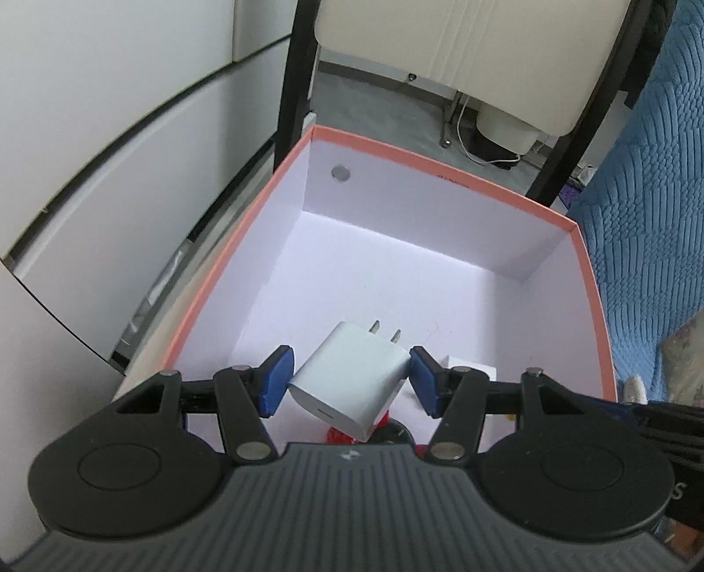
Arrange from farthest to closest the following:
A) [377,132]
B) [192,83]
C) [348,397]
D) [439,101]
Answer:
[439,101] > [377,132] > [192,83] > [348,397]

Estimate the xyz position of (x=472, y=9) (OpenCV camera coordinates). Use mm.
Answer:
(114, -253, 218)

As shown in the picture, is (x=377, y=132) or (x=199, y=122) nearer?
(x=199, y=122)

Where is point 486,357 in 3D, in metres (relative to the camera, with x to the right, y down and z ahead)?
(0.140, 0.084, 0.318)

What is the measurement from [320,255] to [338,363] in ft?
0.735

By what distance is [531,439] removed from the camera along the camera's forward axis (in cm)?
5.8

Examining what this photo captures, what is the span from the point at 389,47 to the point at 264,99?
0.277 metres

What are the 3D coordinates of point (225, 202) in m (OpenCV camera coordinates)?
(-0.210, -0.123, 0.507)

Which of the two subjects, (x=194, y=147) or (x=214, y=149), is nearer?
(x=194, y=147)

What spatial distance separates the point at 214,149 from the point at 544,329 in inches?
18.58

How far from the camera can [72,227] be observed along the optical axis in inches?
8.06

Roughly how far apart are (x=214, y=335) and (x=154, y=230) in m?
0.202

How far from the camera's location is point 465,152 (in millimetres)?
1421

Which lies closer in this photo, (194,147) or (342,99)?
(194,147)

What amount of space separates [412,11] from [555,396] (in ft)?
1.088

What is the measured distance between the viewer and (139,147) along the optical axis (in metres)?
0.258

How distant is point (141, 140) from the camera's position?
25.7 centimetres

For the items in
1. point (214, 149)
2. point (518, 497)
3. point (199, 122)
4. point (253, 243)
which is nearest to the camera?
point (518, 497)

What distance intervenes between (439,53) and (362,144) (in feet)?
0.420

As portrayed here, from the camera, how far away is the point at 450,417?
7.4cm

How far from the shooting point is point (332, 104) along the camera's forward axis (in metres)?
1.425

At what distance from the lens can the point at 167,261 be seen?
38.5cm

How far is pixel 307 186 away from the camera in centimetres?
35.0
